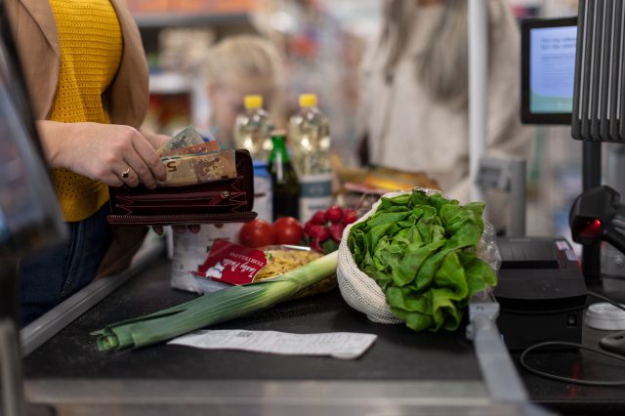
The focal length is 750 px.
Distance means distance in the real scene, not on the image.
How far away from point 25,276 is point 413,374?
830 millimetres

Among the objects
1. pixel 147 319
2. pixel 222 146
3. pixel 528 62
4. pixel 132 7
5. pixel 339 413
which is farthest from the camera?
pixel 132 7

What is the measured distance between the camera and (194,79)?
5.11m

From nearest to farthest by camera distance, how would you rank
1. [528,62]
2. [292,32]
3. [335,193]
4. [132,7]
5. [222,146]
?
1. [528,62]
2. [335,193]
3. [222,146]
4. [132,7]
5. [292,32]

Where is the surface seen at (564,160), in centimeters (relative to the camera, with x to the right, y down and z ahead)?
(167, -31, 496)

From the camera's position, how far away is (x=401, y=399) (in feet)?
3.14

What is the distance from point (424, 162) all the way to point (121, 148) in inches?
84.8

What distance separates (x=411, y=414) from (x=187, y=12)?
4.52m

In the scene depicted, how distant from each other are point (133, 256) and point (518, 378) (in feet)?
3.65

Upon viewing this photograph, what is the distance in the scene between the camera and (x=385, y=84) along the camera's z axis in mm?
3453

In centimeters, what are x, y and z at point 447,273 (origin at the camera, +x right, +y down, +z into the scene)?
(22, 11, 121)

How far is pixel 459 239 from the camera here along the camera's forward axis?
1.26 metres

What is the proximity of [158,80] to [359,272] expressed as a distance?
4029 millimetres

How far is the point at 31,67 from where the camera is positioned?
4.60 feet

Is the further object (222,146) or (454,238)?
(222,146)

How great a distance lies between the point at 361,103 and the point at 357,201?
1832mm

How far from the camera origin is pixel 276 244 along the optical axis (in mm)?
1829

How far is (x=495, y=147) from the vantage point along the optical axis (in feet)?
10.2

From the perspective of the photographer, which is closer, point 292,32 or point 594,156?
point 594,156

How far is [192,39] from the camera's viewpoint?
200 inches

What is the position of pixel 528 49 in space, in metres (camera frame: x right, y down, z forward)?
(0.54, -0.40, 1.87)

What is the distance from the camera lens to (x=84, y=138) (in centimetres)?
130

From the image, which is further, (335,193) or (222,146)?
(222,146)
